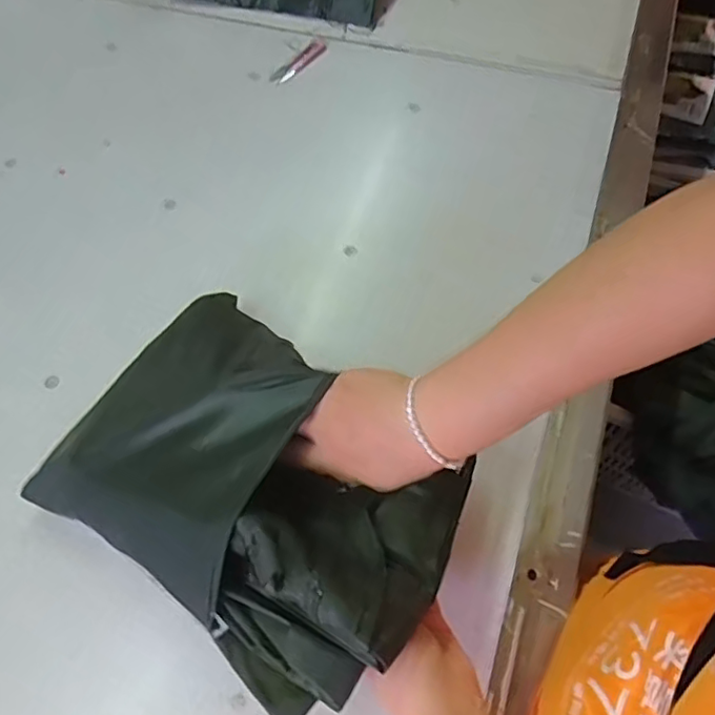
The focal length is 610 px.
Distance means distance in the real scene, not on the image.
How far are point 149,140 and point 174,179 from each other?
8.3cm

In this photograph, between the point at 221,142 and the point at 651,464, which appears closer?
the point at 221,142

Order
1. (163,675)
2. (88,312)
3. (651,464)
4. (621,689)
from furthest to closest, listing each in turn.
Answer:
(651,464) → (88,312) → (163,675) → (621,689)

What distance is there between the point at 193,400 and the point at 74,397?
23.0 centimetres

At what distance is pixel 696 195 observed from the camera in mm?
285

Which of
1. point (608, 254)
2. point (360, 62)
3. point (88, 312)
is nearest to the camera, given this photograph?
point (608, 254)

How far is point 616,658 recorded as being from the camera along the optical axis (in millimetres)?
350

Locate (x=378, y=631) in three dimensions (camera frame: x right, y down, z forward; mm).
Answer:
(11, 151, 337)

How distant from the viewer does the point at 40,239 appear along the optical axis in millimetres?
692

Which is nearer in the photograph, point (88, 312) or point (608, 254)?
point (608, 254)

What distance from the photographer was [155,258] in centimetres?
67.7

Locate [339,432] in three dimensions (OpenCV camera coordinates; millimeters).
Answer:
(-12, 48, 393)

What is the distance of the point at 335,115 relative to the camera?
75.0cm

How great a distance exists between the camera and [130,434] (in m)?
0.429

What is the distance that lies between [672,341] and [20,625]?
509mm

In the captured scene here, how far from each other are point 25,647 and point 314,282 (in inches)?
16.08

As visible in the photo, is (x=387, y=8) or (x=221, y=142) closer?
(x=221, y=142)

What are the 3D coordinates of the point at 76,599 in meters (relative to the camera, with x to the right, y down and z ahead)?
(-0.226, 0.195, 0.491)

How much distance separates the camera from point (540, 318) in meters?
0.323

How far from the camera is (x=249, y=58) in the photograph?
834mm

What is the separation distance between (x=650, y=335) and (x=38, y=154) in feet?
2.448

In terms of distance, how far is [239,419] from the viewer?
404mm

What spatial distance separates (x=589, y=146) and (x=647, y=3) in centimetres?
33.8
